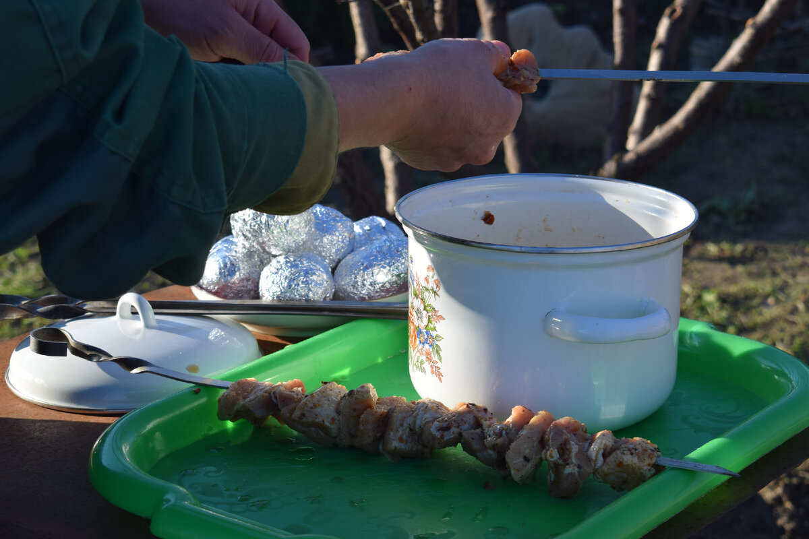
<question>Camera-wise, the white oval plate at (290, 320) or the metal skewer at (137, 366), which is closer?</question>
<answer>the metal skewer</answer>
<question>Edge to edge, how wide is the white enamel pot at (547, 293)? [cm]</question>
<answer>19.7 centimetres</answer>
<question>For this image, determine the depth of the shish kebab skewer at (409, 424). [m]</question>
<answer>0.865 metres</answer>
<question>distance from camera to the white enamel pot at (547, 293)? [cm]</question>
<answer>83.9 centimetres</answer>
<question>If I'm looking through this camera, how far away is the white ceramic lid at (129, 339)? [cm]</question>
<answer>99.5 centimetres</answer>
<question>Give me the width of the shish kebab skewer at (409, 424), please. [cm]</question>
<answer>4.0 centimetres</answer>
